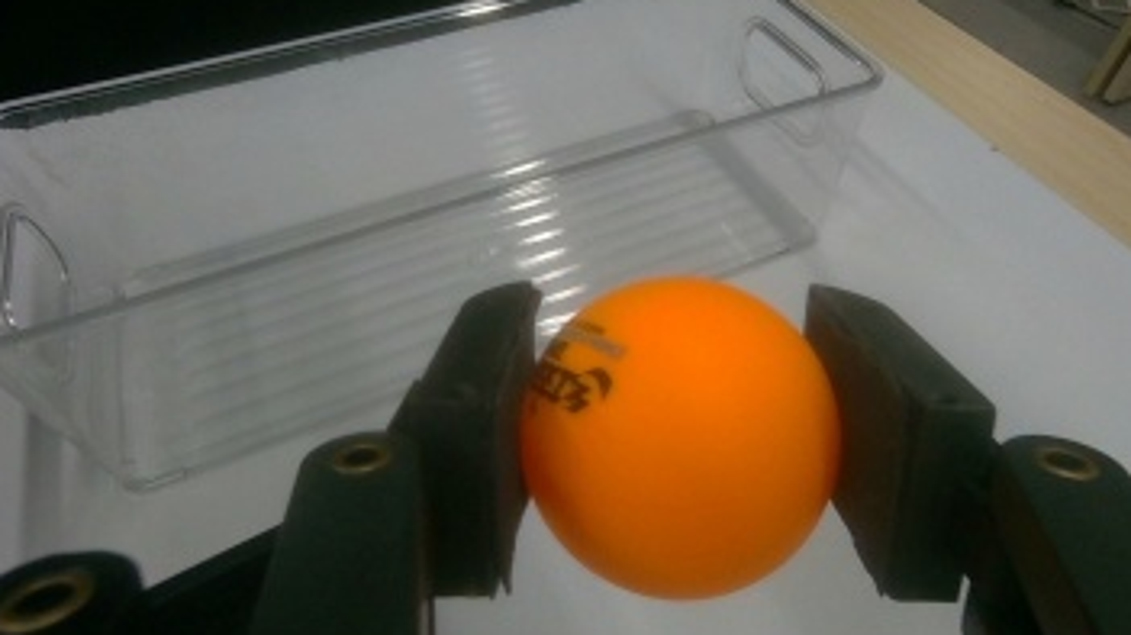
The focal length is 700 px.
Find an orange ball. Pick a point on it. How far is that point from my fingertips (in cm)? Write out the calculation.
Where the fingertips would meet: at (660, 330), depth ≈ 11.2 cm
Orange ball: at (678, 420), depth ≈ 7.6 cm
Forward = object depth - fingertip depth = 7.6 - 11.2 = -3.6 cm
Right of the fingertips ≈ -0.1 cm
Down from the fingertips ≈ 0.8 cm
Distance = √(forward² + right² + down²) = √((-3.6)² + (-0.1)² + 0.8²) = 3.7 cm
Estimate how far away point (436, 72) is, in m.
0.258
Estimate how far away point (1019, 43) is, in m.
1.683
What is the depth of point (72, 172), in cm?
22.1
